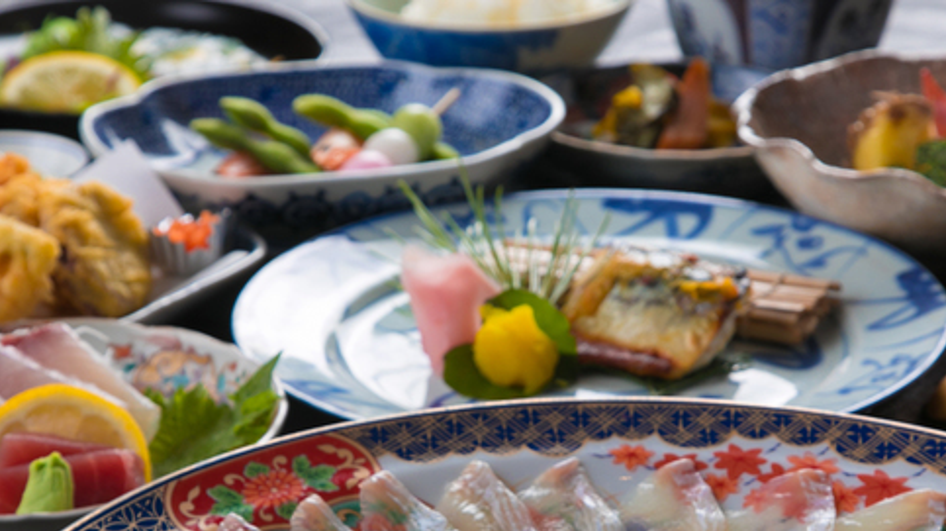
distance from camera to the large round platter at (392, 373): 631 mm
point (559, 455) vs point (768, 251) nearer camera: point (559, 455)
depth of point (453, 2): 893 mm
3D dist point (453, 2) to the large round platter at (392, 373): 328 mm
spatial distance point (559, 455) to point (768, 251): 210 mm
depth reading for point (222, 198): 709 mm
